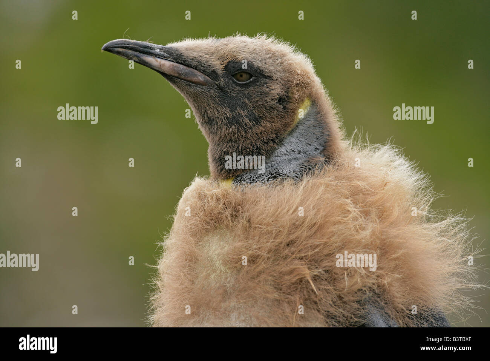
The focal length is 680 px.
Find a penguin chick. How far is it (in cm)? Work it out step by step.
Location: (290, 244)
Endpoints: (137, 41), (393, 324)
Span in the image = sqrt((393 - 137)**2 + (324 - 41)**2) = 382 px
Actual span ~ 37.0 cm
Distance from the camera = focal length * actual span / span in the image = 680 * 37.0 / 382 = 65.9 cm
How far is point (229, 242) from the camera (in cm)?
63.3
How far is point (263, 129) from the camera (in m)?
0.698
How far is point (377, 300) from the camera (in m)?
0.618
